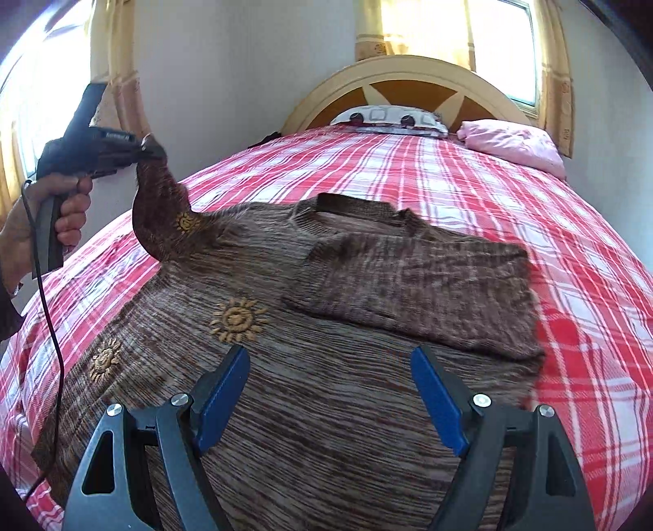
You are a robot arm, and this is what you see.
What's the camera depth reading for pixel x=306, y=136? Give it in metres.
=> It's roughly 1.149 m from the lens.
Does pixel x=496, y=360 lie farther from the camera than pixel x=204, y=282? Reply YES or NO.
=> NO.
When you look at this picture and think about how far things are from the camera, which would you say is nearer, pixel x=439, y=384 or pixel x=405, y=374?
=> Pixel x=439, y=384 sits closer.
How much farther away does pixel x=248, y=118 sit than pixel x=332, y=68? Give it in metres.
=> My estimate is 0.422 m.
